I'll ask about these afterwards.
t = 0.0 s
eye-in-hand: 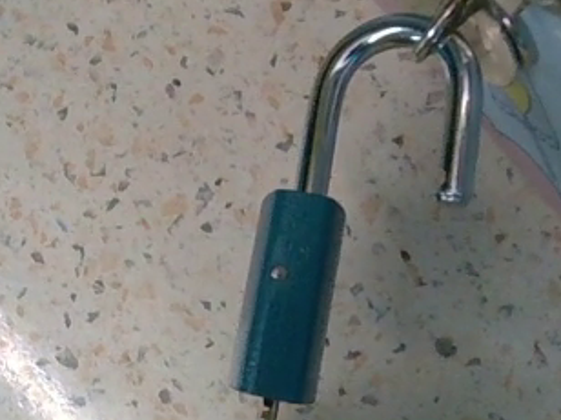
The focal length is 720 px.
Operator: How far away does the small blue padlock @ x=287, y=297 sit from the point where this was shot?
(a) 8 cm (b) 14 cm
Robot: (a) 8 cm
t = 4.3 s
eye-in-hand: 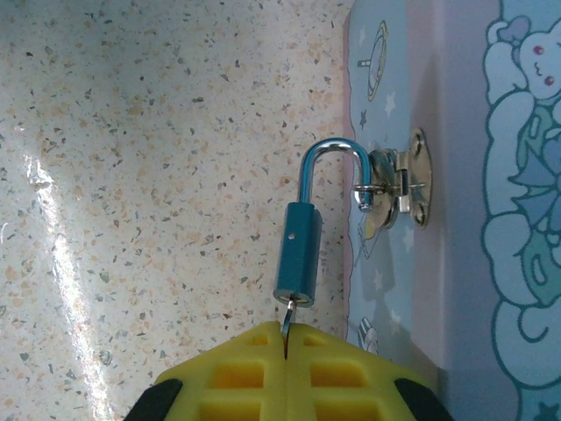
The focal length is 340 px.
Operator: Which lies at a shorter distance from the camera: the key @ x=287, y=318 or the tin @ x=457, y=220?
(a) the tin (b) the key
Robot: (a) the tin
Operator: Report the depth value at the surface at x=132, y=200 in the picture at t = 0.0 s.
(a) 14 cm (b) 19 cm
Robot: (a) 14 cm
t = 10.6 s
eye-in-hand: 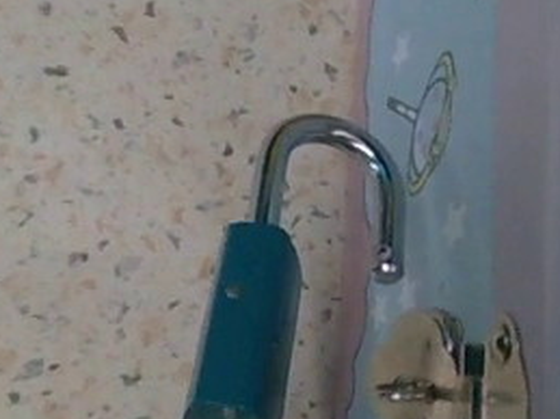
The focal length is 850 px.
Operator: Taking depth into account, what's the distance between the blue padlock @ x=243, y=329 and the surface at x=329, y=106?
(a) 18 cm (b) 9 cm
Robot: (b) 9 cm
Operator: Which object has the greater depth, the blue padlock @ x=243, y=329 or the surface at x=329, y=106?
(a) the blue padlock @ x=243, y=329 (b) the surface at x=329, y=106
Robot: (b) the surface at x=329, y=106
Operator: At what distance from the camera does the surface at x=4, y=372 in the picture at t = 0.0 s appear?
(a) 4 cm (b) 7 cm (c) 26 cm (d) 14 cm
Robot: (d) 14 cm
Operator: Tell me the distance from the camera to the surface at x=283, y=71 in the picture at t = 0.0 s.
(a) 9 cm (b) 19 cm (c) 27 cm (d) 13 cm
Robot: (d) 13 cm
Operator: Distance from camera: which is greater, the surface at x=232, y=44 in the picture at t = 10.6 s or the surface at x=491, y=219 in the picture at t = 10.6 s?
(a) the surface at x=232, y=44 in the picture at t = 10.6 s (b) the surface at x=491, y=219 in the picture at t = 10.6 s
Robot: (a) the surface at x=232, y=44 in the picture at t = 10.6 s
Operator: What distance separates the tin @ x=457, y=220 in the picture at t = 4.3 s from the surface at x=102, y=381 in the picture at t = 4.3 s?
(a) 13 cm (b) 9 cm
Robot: (a) 13 cm
